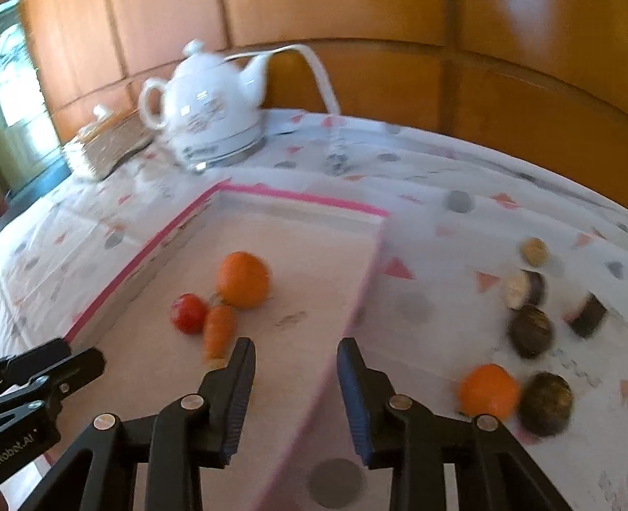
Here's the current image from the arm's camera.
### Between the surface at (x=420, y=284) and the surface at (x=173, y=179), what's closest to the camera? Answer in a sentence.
Comparing how far the surface at (x=420, y=284) and the surface at (x=173, y=179) are from the camera, the nearer is the surface at (x=420, y=284).

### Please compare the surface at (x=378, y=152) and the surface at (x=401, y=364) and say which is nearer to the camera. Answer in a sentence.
From the camera's viewpoint, the closer of the surface at (x=378, y=152) and the surface at (x=401, y=364) is the surface at (x=401, y=364).

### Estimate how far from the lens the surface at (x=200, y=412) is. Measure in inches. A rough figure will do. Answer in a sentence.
The range from the camera to the surface at (x=200, y=412) is 3 inches.

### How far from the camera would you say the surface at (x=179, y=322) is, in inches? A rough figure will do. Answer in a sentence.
The surface at (x=179, y=322) appears at a camera distance of 7 inches.

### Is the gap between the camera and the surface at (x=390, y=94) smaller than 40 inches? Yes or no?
Yes.

